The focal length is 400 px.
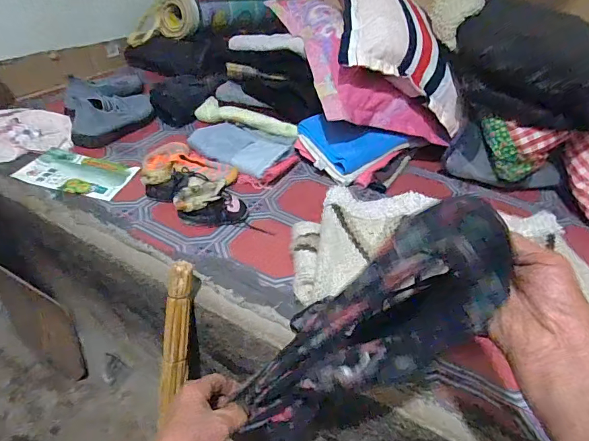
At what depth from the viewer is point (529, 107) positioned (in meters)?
0.76

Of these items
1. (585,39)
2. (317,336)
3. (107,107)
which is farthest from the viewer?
(107,107)

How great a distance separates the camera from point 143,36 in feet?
3.98

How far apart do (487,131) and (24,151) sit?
93.5 centimetres

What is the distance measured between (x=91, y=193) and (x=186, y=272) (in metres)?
0.32

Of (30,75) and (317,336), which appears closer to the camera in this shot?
(317,336)

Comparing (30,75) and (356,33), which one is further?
(30,75)

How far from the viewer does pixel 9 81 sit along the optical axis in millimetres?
969

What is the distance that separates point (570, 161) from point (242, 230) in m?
0.67

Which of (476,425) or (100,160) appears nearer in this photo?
(476,425)

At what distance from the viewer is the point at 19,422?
938 mm

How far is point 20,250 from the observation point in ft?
2.76

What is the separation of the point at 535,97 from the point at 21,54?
117.2 centimetres

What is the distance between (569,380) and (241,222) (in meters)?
0.51

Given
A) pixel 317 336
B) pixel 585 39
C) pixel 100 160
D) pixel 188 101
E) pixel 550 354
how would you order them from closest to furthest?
pixel 550 354
pixel 317 336
pixel 585 39
pixel 100 160
pixel 188 101

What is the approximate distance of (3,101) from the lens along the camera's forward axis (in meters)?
0.96

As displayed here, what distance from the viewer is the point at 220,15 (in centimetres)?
129.6

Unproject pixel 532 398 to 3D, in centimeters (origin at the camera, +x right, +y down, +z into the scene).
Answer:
(15.7, 11.9, 28.2)

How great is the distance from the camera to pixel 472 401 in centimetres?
47.9

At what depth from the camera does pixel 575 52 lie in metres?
0.70

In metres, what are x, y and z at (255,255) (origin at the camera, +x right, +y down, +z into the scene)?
(-0.065, 0.057, 0.644)

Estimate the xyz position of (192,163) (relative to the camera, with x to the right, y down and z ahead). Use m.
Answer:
(-0.208, -0.116, 0.800)

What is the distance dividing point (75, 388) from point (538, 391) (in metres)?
1.08
